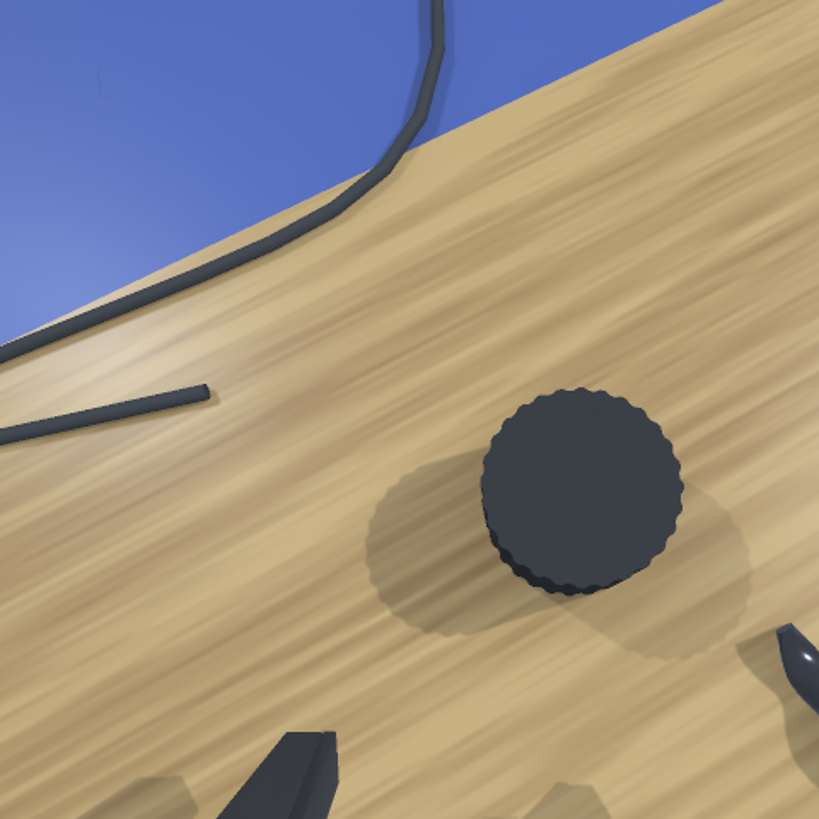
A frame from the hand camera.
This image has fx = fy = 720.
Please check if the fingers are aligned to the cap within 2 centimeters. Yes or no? No
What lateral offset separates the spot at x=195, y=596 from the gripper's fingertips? Left: 8.4 centimeters
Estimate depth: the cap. 14.1 centimeters
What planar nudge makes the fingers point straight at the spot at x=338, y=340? Left: 5.6 centimeters; up: 5.8 centimeters
